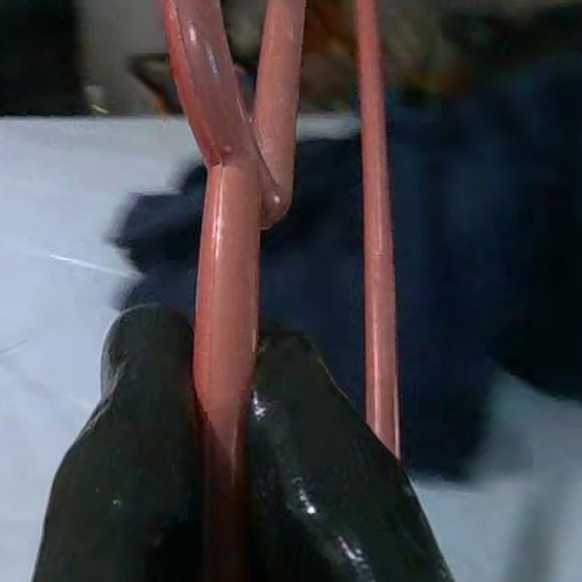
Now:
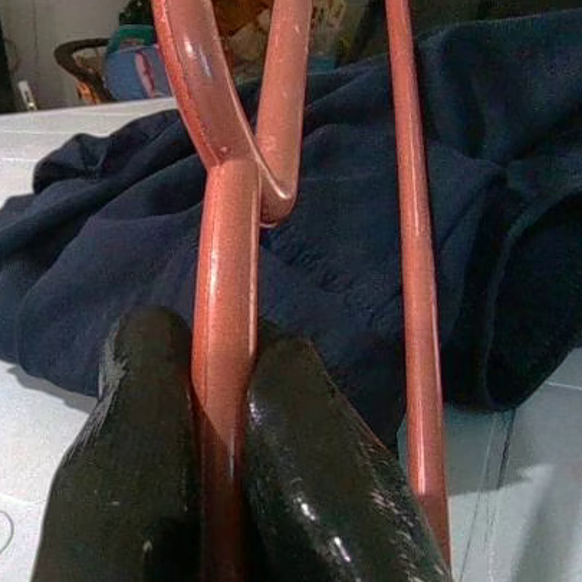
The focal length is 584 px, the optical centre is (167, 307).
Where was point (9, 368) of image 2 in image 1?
hidden
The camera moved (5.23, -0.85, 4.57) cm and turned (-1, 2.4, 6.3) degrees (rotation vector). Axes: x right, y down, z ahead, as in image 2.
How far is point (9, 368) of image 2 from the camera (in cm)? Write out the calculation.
Same point in image 1: hidden, so can't triangulate
Depth by eye ≈ 24.7 cm
